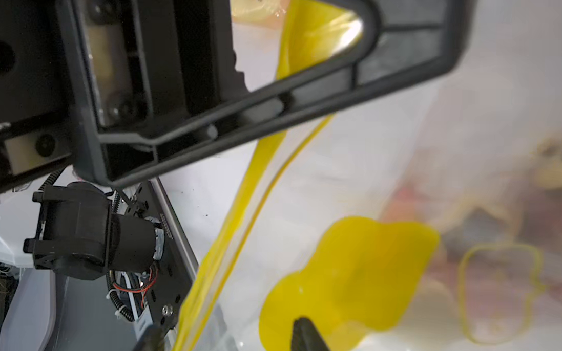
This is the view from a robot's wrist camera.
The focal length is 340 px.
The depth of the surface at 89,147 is 7.9cm.
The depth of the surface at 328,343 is 16.1cm.
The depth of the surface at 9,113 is 7.0cm.
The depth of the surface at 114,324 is 45.9cm.
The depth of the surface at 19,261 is 29.9cm.
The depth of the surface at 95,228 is 33.6cm.
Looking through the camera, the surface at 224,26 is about 9.5cm away.
